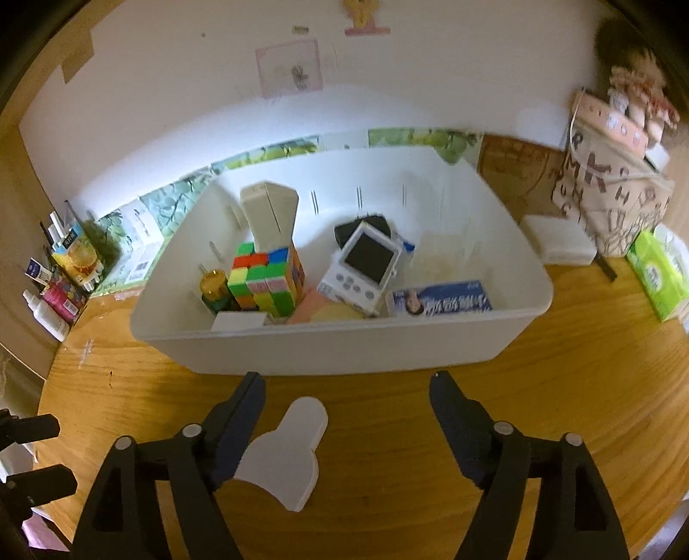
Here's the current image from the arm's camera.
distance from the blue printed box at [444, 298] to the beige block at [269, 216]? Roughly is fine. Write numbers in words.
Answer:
Fifteen centimetres
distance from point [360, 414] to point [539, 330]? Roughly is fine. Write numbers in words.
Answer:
Nineteen centimetres
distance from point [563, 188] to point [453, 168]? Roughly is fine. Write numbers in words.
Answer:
Twenty-two centimetres
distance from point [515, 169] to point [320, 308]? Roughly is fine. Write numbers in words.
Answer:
Thirty-six centimetres
